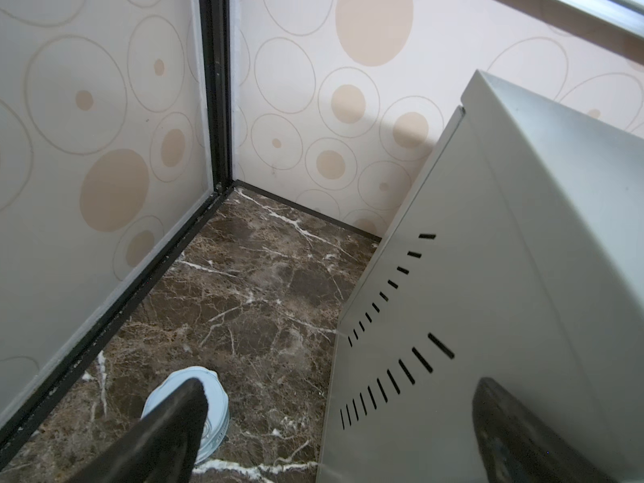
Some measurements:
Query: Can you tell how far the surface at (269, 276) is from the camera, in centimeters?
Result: Approximately 45.5 centimeters
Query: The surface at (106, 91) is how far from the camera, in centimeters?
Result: Approximately 30.7 centimeters
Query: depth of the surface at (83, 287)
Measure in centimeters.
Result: Approximately 37.0 centimeters
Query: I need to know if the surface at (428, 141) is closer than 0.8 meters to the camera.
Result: Yes
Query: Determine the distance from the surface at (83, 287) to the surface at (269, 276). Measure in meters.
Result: Approximately 0.237 meters
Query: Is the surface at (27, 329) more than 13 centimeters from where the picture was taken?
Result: Yes
